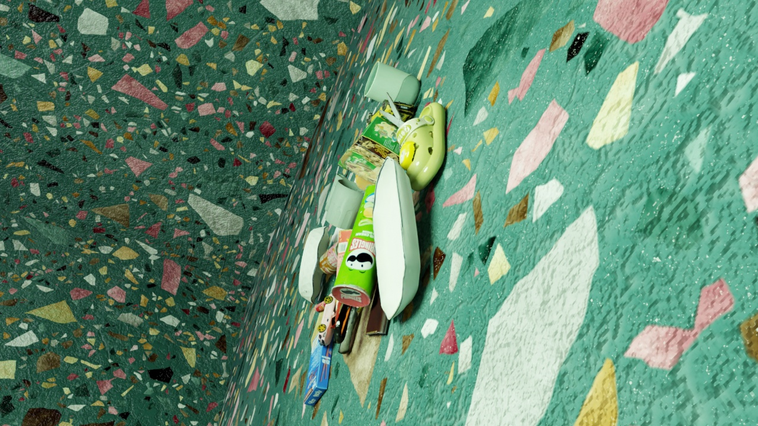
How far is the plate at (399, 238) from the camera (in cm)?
86.5
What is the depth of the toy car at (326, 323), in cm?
117.8
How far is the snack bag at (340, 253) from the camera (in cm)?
111.5
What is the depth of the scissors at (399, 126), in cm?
108.9
